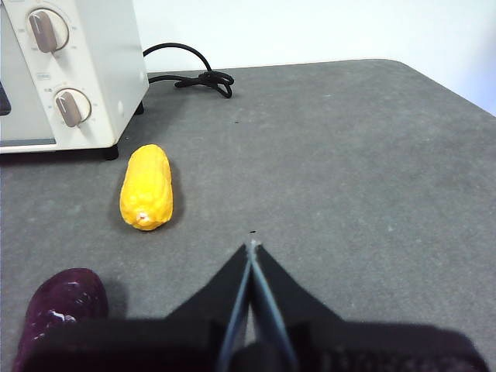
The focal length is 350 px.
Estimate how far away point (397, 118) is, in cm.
51.2
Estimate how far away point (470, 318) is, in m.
0.237
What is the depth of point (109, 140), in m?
0.395
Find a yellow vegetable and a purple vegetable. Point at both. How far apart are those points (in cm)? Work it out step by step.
Yellow vegetable: pixel (145, 203), depth ≈ 29.7 cm
Purple vegetable: pixel (73, 296), depth ≈ 21.0 cm
Offset in the image plane ≈ 5.3 cm
Depth offset = 29.7 - 21.0 = 8.7 cm
Total distance = √(offset in the image plane² + depth offset²) = √(5.3² + 8.7²) = 10.2 cm
